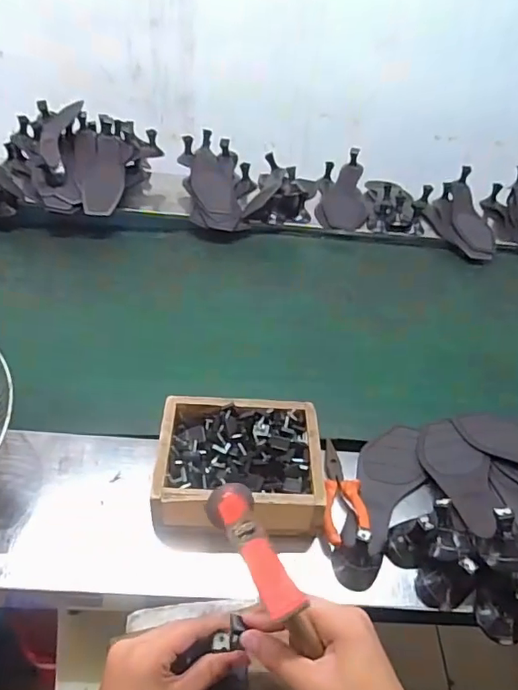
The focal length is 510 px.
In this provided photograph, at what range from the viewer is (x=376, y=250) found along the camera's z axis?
108.7cm

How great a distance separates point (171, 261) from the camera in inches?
41.03

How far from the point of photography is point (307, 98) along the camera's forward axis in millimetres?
1763

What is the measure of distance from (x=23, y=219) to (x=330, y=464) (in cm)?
79.0

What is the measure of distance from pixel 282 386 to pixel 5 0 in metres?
1.66

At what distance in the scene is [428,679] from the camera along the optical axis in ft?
3.76

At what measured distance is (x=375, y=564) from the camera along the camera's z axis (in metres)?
0.52

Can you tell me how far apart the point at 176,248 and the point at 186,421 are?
522 mm

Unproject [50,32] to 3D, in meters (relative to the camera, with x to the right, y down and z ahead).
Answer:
(-0.665, -0.991, 1.735)

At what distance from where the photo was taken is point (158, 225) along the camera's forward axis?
105.1 cm

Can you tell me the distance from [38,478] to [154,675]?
0.992 ft

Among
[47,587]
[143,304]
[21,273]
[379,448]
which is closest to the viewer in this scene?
[47,587]

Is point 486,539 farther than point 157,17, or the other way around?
point 157,17

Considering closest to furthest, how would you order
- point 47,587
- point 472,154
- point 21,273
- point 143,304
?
point 47,587 < point 143,304 < point 21,273 < point 472,154

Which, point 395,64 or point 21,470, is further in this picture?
point 395,64

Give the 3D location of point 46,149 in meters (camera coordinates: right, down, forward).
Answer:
(-0.412, -0.376, 1.034)

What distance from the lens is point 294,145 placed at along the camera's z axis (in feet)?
5.99

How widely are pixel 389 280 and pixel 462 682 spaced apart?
3.125 feet

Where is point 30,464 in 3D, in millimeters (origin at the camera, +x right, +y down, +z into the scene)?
(-265, 140, 586)

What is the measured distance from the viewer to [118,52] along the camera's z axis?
1.74 metres

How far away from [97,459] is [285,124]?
1.52 metres

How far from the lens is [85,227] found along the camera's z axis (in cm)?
101.8

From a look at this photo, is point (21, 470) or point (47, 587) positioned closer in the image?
point (47, 587)
